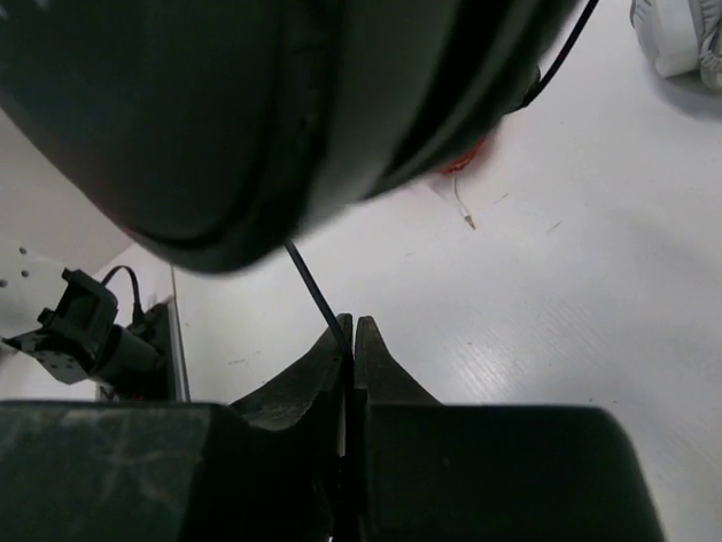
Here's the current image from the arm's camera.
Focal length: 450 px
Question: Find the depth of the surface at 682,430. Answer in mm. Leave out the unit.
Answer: 254

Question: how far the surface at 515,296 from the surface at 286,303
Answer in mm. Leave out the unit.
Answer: 242

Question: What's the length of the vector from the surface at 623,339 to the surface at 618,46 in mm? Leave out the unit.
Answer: 343

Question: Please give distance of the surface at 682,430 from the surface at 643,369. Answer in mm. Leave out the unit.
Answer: 41

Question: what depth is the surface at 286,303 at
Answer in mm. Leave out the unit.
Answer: 486

